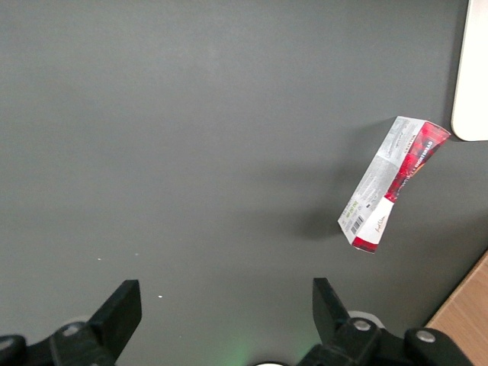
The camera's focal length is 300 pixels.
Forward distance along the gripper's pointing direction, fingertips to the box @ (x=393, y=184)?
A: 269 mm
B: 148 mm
A
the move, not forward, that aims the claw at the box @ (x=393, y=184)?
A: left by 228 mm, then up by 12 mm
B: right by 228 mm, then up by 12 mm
B
